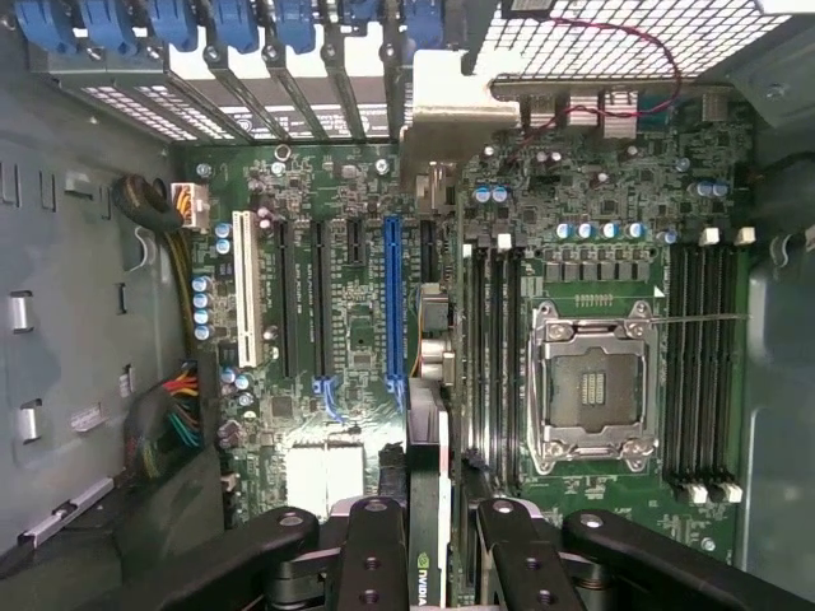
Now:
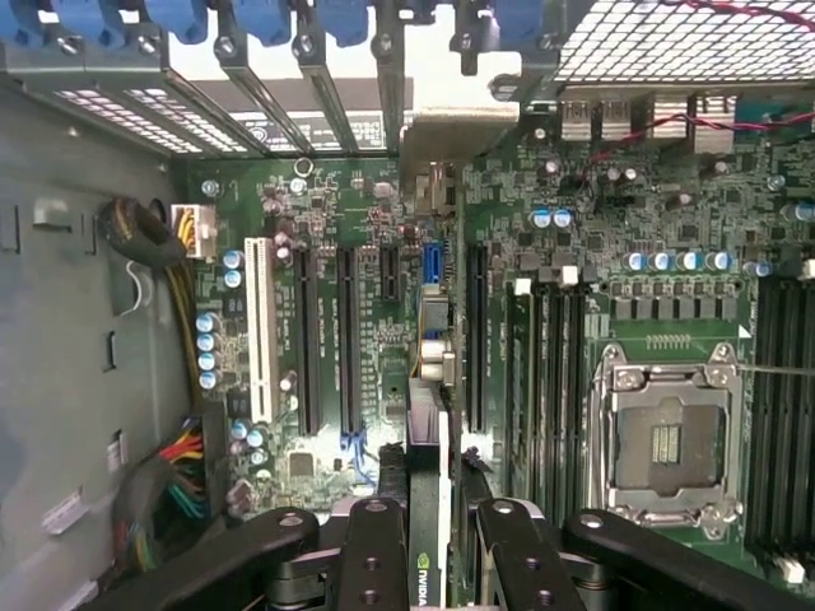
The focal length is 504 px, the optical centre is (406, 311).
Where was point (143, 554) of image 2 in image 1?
[149, 463]
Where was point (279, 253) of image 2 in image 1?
[262, 224]
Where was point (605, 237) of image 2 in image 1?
[538, 211]
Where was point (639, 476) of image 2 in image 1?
[570, 416]
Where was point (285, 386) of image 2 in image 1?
[268, 337]
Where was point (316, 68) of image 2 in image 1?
[280, 69]
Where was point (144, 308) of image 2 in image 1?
[149, 266]
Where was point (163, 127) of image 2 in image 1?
[164, 118]
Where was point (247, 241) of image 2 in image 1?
[235, 213]
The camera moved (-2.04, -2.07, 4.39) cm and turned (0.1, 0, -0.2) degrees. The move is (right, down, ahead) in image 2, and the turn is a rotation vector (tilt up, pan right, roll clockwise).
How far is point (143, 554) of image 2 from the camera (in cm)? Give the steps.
Same point in image 1: (149, 463)
Lens distortion: small
Without the rotation = (149, 463) rotated by (-0.1, 0, 0.2) degrees = (148, 463)
Parallax in y = 463 - 554 = -91 px
Pixels from centre = 463 - 311 = 152 px
Depth = (focal length * move down - pixels from centre * move ahead) / parallax = (504 * (-2.07) - 152 * 4.39) / (-91) = (-1043.28 - 667.28) / (-91) = -1710.56 / (-91) = 18.8 cm
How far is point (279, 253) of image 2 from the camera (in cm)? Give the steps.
Same point in image 1: (262, 224)
Lens distortion: small
Without the rotation = (262, 224) rotated by (-0.1, 0, 0.2) degrees = (262, 224)
Parallax in y = 224 - 253 = -29 px
Pixels from centre = 224 - 311 = -87 px
Depth = (focal length * move down - pixels from centre * move ahead) / parallax = (504 * (-2.07) - (-87) * 4.39) / (-29) = (-1043.28 - (-381.93)) / (-29) = -661.35 / (-29) = 22.8 cm
